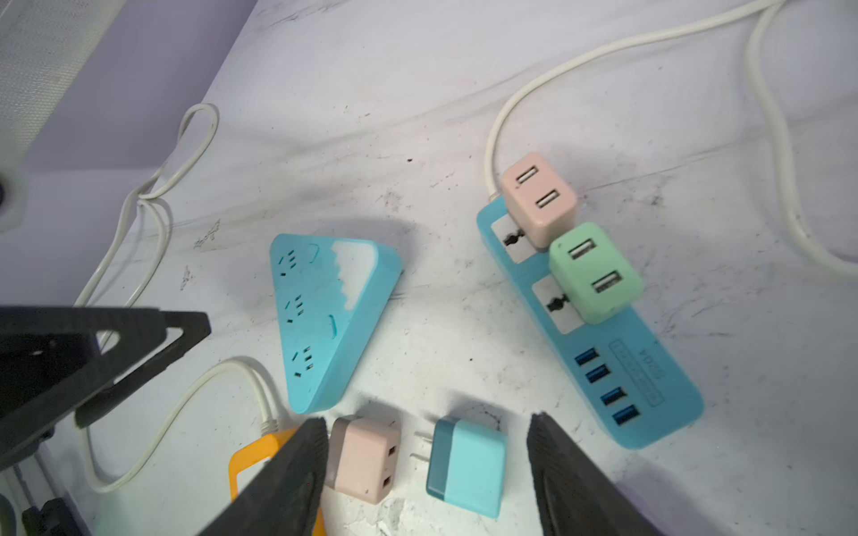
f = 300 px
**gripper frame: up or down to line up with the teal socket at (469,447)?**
In gripper coordinates, pointing straight at the teal socket at (469,447) requires the gripper to move down.

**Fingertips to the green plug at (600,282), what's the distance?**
The straight-line distance between the gripper tips and the green plug at (600,282) is 4.1 in.

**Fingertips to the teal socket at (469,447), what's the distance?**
The straight-line distance between the gripper tips and the teal socket at (469,447) is 4.3 in.

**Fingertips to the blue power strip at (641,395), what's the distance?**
The straight-line distance between the gripper tips and the blue power strip at (641,395) is 5.3 in.

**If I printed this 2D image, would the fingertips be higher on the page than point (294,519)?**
Yes.

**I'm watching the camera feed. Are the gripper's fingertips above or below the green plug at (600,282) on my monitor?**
In the picture, the gripper's fingertips are below the green plug at (600,282).

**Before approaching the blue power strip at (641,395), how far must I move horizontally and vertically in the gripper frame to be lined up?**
The alignment correction needed for the blue power strip at (641,395) in the gripper's own frame is 4.6 in right and 1.8 in down.

